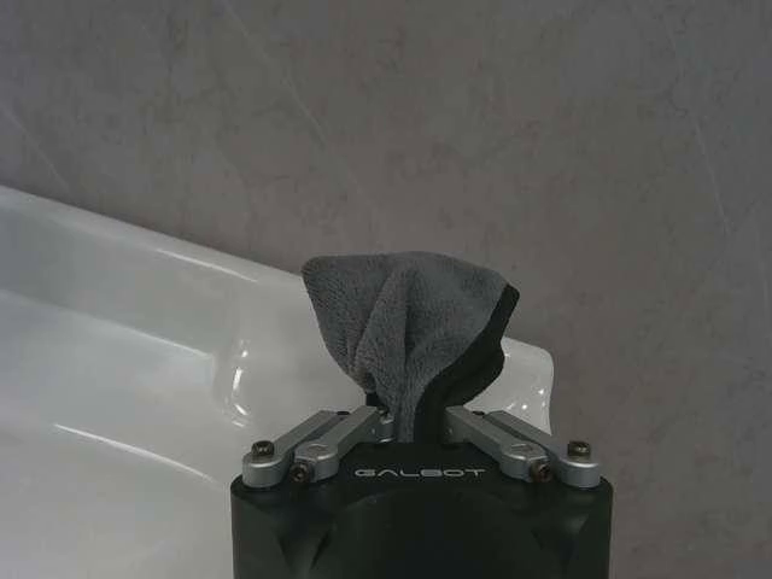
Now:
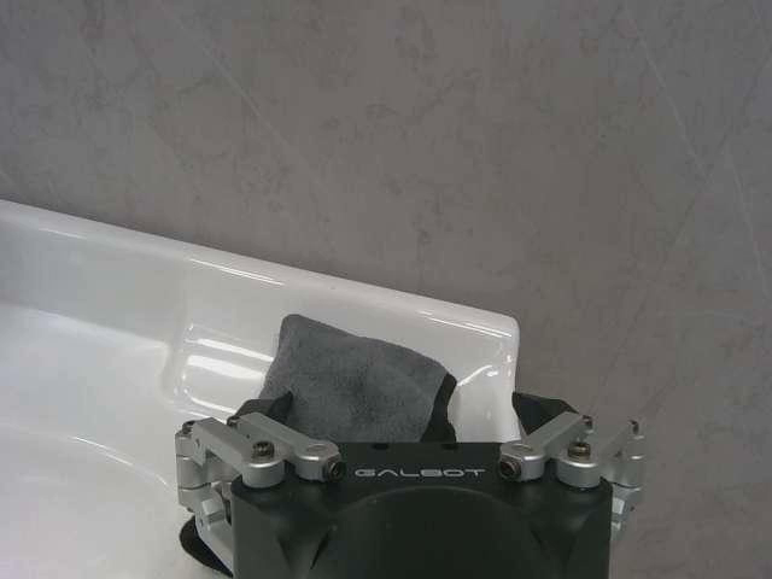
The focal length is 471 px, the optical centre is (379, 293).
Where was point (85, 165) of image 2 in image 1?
[143, 175]
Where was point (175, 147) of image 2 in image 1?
[238, 166]
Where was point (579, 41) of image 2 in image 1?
[636, 107]
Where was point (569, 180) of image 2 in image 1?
[610, 229]
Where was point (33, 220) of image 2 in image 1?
[89, 225]
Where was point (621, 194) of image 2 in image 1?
[655, 245]
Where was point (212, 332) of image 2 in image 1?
[262, 347]
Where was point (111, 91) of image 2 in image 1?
[182, 106]
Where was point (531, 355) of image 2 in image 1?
[553, 383]
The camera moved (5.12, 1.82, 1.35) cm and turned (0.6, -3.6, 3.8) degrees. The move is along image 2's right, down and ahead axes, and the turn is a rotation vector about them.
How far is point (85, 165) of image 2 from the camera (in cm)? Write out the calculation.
In image 1: (143, 175)
Lens distortion: small
Corrected for the turn = (143, 175) rotated by (-0.6, 3.6, -3.8) degrees = (173, 198)
Shift in x = 173 - 85 = 88 px
Pixels from centre = 173 - 379 = -206 px
Depth = (focal length * move right - pixels from centre * move ahead) / shift = (471 * 5.12 - (-206) * 1.35) / 88 = (2411.52 - (-278.1)) / 88 = 2689.62 / 88 = 30.6 cm
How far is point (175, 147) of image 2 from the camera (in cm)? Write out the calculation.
In image 1: (238, 166)
Lens distortion: small
Corrected for the turn = (238, 166) rotated by (-0.6, 3.6, -3.8) degrees = (262, 182)
Shift in x = 262 - 175 = 87 px
Pixels from centre = 262 - 379 = -117 px
Depth = (focal length * move right - pixels from centre * move ahead) / shift = (471 * 5.12 - (-117) * 1.35) / 87 = (2411.52 - (-157.95)) / 87 = 2569.47 / 87 = 29.5 cm
